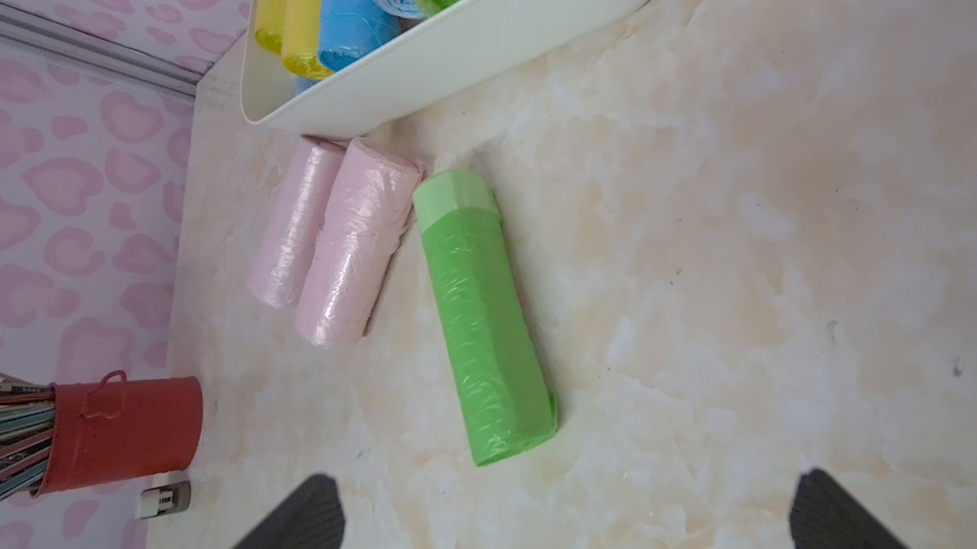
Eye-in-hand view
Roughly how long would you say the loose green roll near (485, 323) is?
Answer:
Approx. 5.8 in
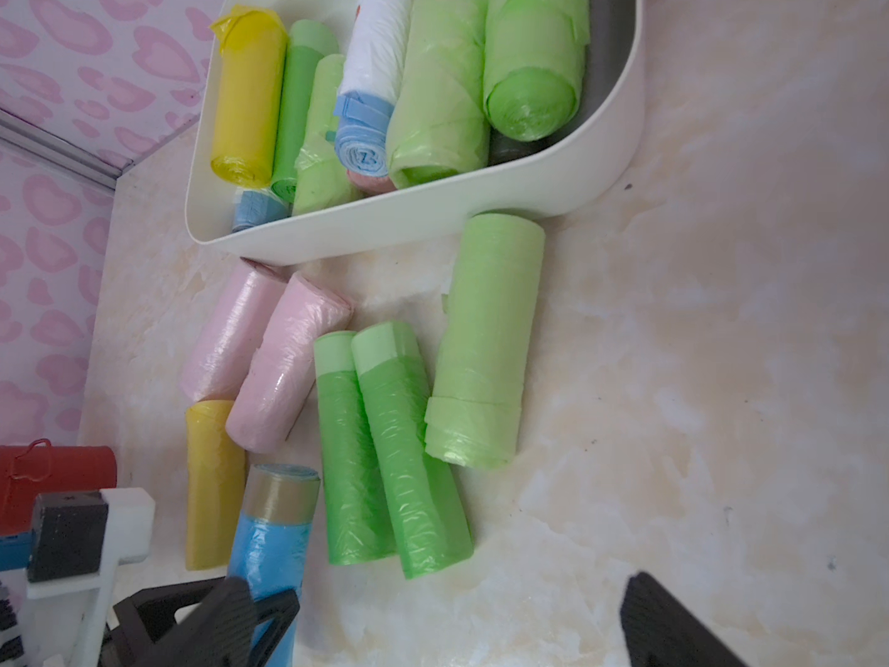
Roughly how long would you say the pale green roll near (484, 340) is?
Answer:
Approx. 5.2 in
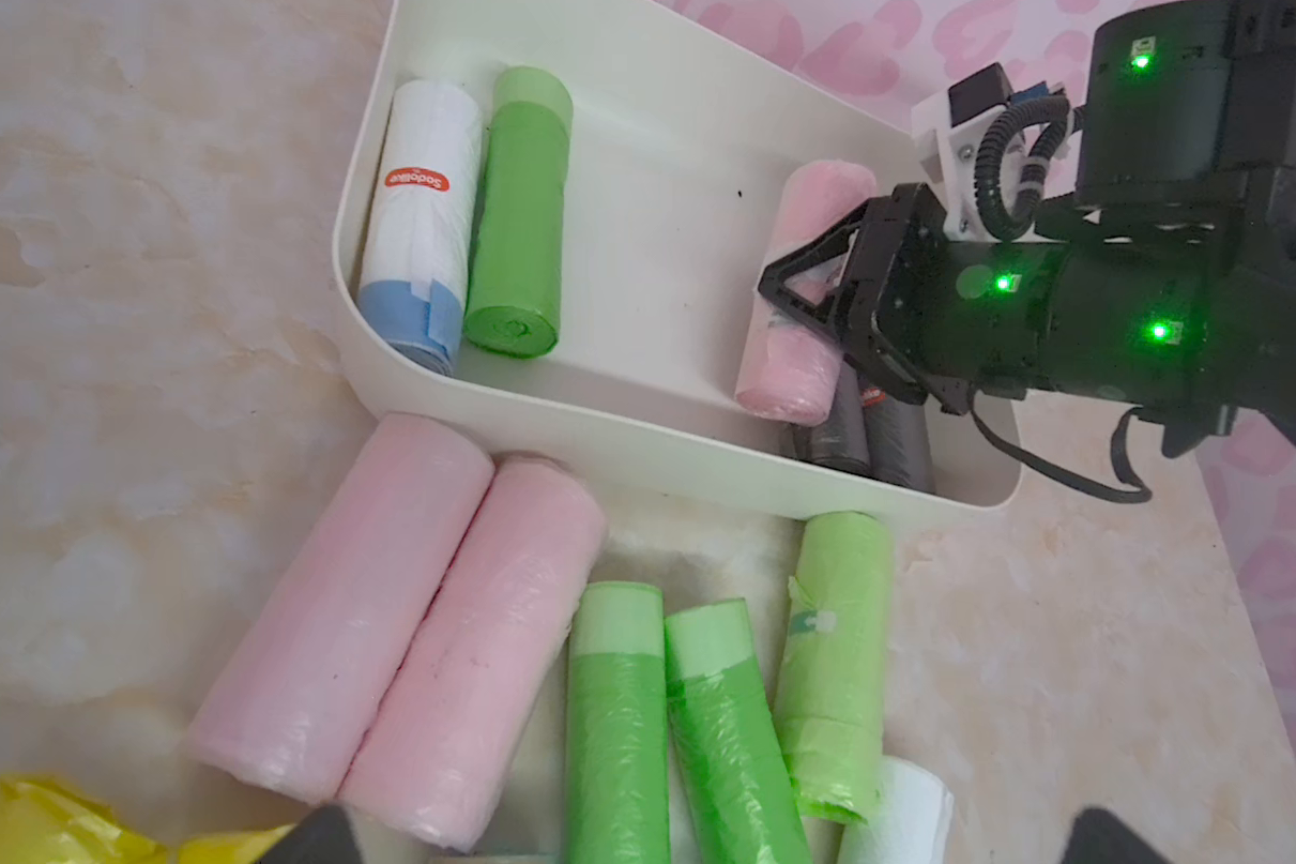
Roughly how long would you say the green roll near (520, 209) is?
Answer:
Approx. 5.9 in
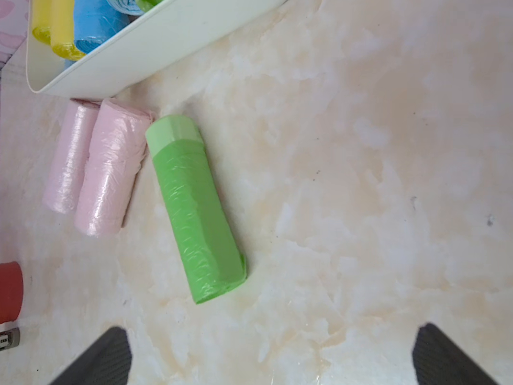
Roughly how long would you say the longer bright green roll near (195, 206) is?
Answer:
Approx. 5.8 in
